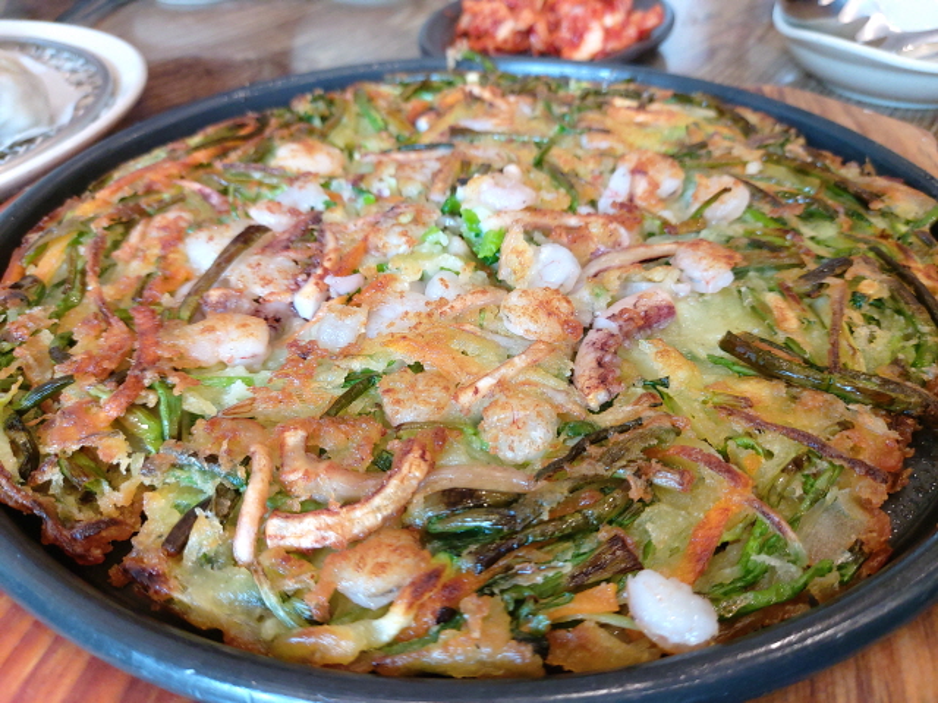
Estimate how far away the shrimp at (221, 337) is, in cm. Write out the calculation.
Edges: (160, 339), (269, 340)
True span ≈ 2.7 cm
Span in pixels = √((269 − 160)² + (340 − 339)²) = 109 px
Focal length ≈ 680 px
Depth = focal length × true span / span in pixels = 680 × 2.7 / 109 = 16.8 cm
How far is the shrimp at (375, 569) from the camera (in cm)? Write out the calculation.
Edges: (307, 605), (424, 549)
True span ≈ 2.3 cm
Span in pixels = √((424 − 307)² + (605 − 549)²) = 130 px
Depth = focal length × true span / span in pixels = 680 × 2.3 / 130 = 12.0 cm
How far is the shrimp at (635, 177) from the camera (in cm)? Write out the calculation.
Edges: (608, 181), (683, 181)
True span ≈ 2.6 cm
Span in pixels = 683 − 608 = 75 px
Depth = focal length × true span / span in pixels = 680 × 2.6 / 75 = 23.6 cm
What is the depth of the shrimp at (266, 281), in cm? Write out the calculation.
Edges: (226, 273), (298, 287)
True span ≈ 2.2 cm
Span in pixels = √((298 − 226)² + (287 − 273)²) = 73 px
Depth = focal length × true span / span in pixels = 680 × 2.2 / 73 = 20.5 cm
